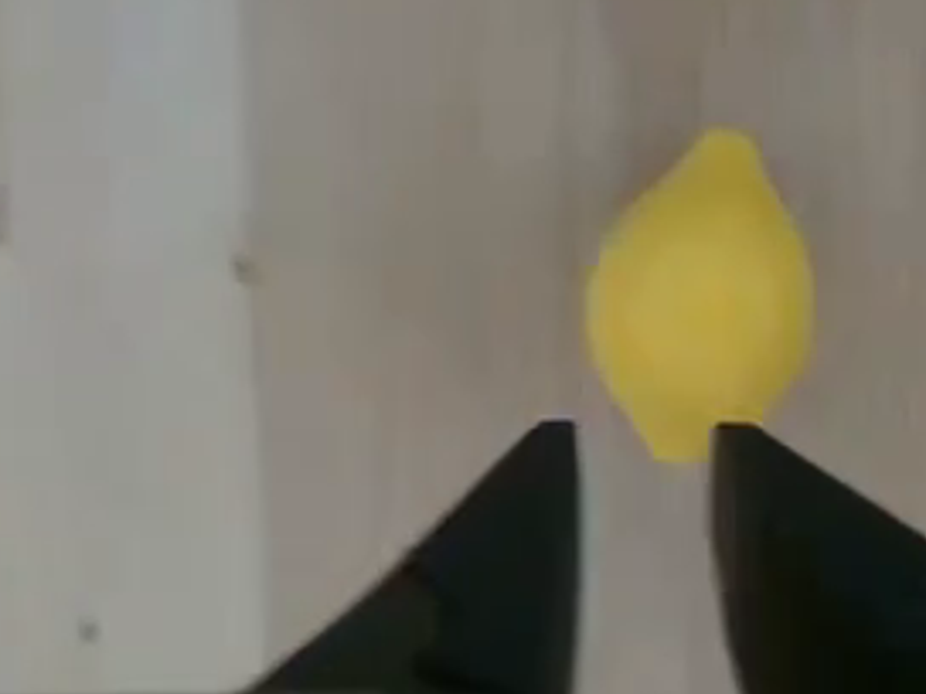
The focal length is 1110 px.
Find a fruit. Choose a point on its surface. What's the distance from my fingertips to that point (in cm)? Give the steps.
Where the fingertips would meet: pixel (656, 484), depth ~ 11.0 cm
Fruit: pixel (699, 304), depth ~ 19.7 cm
Forward = object depth - fingertip depth = 19.7 - 11.0 = 8.7 cm
Right of the fingertips ~ 1.6 cm
Down from the fingertips ~ -1.7 cm
Total distance = sqrt(forward**2 + right**2 + down**2) = sqrt(8.7**2 + 1.6**2 + (-1.7)**2) = 9.0 cm
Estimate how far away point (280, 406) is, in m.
0.227
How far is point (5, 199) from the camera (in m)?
0.216
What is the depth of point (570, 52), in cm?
22.2
